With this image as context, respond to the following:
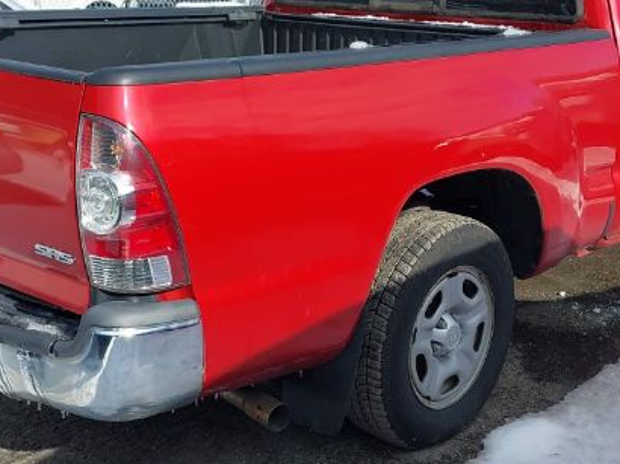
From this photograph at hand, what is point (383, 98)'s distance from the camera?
2.76 metres

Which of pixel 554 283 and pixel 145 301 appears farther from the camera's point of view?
pixel 554 283

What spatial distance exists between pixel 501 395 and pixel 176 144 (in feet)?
6.55

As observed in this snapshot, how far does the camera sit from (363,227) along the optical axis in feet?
9.11

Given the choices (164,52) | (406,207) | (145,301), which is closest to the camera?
(145,301)

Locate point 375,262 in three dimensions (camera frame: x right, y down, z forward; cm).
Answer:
(19, 9, 286)

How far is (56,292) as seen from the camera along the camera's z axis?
253 centimetres

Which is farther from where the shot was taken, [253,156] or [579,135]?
[579,135]

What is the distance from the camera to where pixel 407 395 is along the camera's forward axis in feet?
10.3

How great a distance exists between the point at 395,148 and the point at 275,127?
18.5 inches

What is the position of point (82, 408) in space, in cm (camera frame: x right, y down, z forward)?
(-56, 44, 245)

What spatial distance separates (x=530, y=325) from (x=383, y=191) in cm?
191

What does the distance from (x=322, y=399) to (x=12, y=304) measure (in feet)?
3.16

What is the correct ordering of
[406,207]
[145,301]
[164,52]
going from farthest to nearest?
1. [164,52]
2. [406,207]
3. [145,301]

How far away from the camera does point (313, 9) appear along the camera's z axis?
4.70m

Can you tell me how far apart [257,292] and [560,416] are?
1.58m

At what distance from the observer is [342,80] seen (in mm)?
2651

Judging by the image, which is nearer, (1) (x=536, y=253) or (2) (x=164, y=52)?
(1) (x=536, y=253)

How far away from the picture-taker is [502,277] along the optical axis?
3.43 meters

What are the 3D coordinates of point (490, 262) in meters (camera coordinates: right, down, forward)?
(0.62, 0.10, 3.36)

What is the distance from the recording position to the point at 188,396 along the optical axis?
8.17 ft

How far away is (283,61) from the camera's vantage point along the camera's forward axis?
8.25 ft

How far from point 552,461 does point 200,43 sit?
254 centimetres
